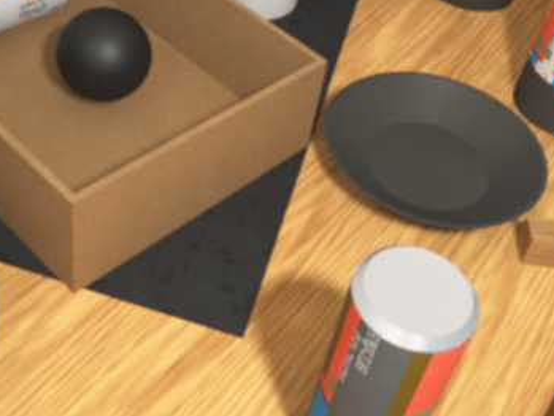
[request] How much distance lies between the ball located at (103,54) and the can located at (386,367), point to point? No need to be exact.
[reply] It's about 300 millimetres.
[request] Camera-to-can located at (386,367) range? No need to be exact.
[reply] Close to 351 millimetres.
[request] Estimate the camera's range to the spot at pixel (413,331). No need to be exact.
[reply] Roughly 340 millimetres.
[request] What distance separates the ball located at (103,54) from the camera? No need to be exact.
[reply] Looks like 549 millimetres.
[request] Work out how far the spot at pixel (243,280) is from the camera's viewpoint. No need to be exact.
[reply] 513 millimetres or so.
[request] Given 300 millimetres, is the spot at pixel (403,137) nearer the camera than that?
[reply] No.
